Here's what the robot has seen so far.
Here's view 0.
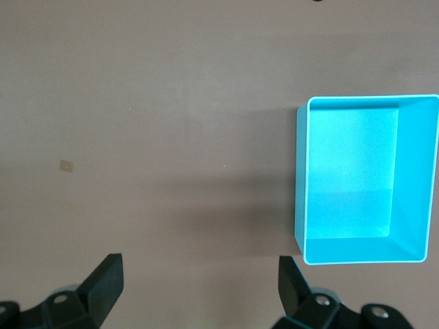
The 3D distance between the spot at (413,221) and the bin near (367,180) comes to 0.117 m.
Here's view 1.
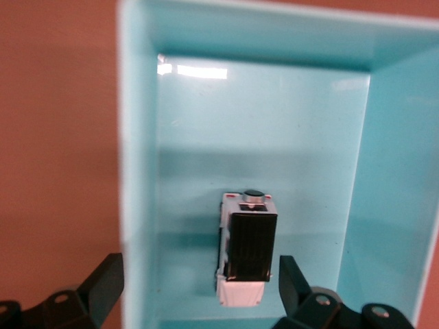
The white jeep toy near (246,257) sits 0.246 m from the camera.
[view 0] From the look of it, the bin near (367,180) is 0.591 m from the camera.
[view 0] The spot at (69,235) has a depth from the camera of 0.613 m.
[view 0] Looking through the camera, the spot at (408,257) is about 0.528 m away.
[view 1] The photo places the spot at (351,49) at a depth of 0.219 m.
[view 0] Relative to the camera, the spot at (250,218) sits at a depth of 0.606 m.
